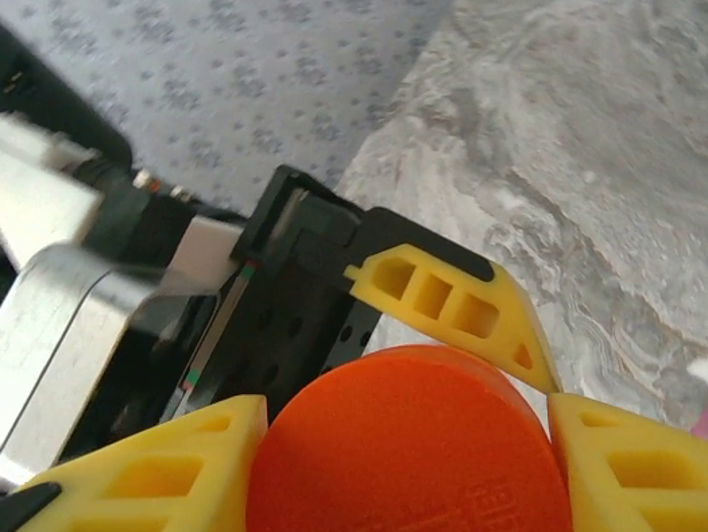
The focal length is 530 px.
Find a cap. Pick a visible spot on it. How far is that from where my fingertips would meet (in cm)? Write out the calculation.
Where the fingertips would meet: pixel (404, 423), depth ≈ 9.3 cm
Cap: pixel (403, 453), depth ≈ 7.6 cm
Ahead = object depth - fingertip depth = 7.6 - 9.3 = -1.7 cm
Right of the fingertips ≈ 0.0 cm
Down from the fingertips ≈ -0.2 cm
Distance = sqrt(ahead^2 + right^2 + down^2) = sqrt((-1.7)^2 + 0.0^2 + (-0.2)^2) = 1.7 cm
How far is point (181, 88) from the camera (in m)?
0.675
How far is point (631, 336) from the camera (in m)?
0.367
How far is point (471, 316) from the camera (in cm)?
14.3
